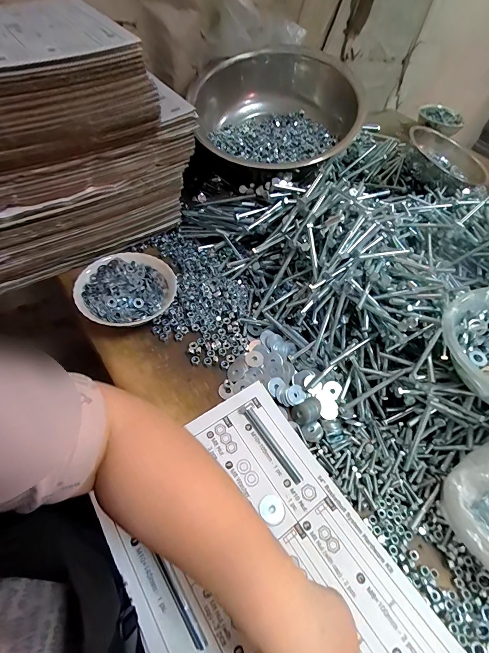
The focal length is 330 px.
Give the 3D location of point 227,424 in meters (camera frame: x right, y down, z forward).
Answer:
(-0.022, 0.126, 0.418)

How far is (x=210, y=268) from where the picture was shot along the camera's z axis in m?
0.58

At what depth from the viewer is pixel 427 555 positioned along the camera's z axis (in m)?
0.36

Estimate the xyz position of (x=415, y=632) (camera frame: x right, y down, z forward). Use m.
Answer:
(0.164, 0.293, 0.312)

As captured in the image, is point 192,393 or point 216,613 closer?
point 216,613

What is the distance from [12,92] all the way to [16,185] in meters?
0.11

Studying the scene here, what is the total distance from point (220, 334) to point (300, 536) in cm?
29.0

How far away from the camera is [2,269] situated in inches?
19.68

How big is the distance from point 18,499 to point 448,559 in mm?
431

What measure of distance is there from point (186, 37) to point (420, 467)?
0.86 m

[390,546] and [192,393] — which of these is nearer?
[390,546]

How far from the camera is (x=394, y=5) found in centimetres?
92.2

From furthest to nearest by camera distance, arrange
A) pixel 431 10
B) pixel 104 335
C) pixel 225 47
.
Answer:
pixel 431 10 > pixel 225 47 > pixel 104 335

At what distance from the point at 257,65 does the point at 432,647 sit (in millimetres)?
978

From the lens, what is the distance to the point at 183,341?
1.672ft

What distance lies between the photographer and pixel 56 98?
38.7 cm

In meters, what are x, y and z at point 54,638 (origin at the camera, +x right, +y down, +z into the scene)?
(-0.101, 0.167, 0.174)

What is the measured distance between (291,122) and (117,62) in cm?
45.8

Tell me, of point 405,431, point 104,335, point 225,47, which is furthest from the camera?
point 225,47

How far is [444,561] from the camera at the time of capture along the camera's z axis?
1.195ft

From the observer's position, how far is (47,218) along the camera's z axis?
48.4 centimetres

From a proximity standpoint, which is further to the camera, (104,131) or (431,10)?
(431,10)

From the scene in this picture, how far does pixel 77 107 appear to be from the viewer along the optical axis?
0.40 metres
